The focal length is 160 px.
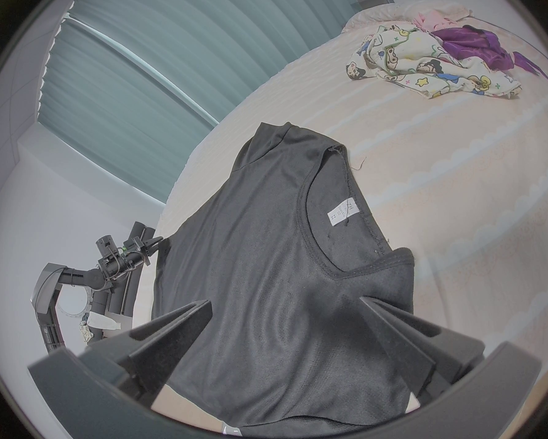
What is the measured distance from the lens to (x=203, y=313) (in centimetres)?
8.0

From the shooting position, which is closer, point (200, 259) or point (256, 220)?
point (256, 220)

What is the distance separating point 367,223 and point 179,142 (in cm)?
197.2

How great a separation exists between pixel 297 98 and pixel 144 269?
99.6cm

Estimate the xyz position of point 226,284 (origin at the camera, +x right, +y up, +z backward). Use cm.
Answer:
(-6.9, -9.4, -21.7)

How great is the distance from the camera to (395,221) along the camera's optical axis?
4.72 inches

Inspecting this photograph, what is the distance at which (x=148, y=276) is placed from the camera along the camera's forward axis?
56.5 cm

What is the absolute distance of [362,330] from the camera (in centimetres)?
9.4

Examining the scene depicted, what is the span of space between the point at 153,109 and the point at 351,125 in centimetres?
186.8

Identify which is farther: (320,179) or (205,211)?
(205,211)

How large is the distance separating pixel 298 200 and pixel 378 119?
0.544 ft

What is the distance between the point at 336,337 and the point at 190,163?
1.242m

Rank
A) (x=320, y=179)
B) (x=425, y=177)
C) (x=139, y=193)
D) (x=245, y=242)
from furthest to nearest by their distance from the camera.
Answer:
(x=139, y=193) > (x=245, y=242) > (x=320, y=179) > (x=425, y=177)

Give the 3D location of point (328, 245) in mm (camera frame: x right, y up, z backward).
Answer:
(54, -26, -152)

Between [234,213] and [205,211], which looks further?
[205,211]

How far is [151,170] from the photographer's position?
1.746 m

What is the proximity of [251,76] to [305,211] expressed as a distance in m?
1.502

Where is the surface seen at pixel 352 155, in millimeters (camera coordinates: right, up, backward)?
(98, 80, -181)

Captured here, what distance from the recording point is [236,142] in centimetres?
51.2

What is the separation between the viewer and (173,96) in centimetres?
110.3

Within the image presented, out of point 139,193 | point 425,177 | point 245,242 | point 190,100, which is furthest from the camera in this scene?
point 139,193

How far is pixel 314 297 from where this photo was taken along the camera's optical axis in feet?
0.432

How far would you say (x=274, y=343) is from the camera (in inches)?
5.19
